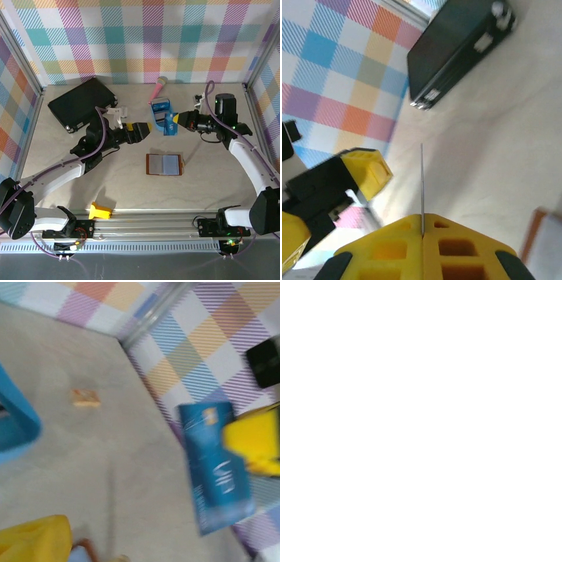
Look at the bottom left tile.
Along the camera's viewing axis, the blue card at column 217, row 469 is 18 cm out.
